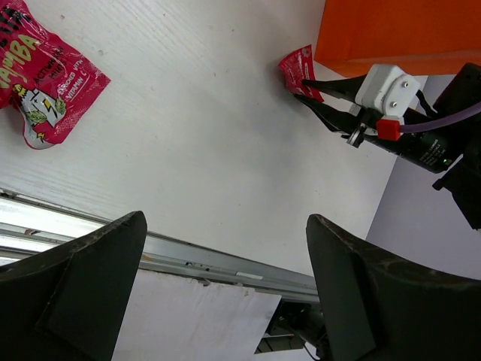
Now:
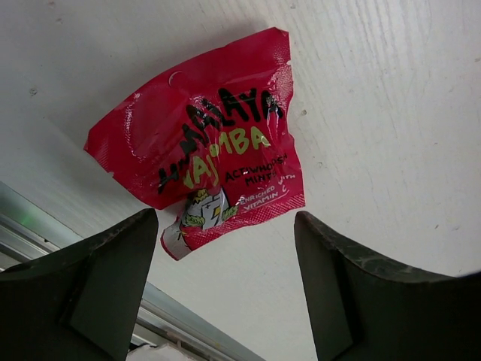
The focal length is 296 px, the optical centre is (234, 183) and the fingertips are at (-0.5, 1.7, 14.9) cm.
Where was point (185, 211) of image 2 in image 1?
[21, 109]
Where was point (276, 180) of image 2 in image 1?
[69, 66]
